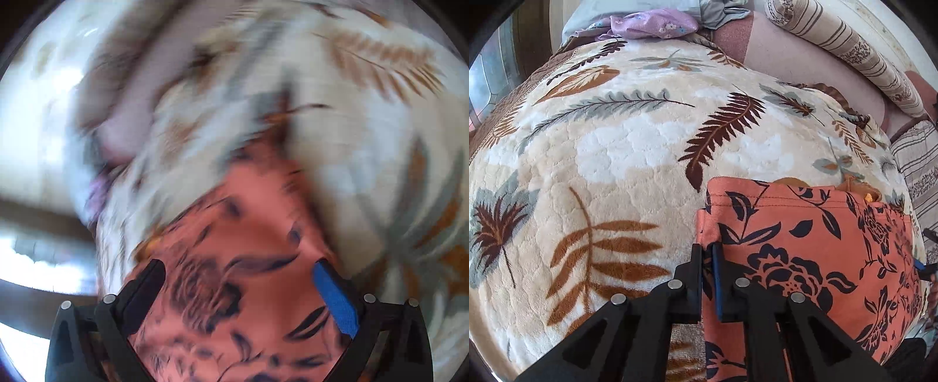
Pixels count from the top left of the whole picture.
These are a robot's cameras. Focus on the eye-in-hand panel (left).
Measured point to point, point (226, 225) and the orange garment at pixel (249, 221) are 2 cm apart.
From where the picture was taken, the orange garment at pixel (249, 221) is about 15 cm away.
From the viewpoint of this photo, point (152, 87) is 42 cm away.
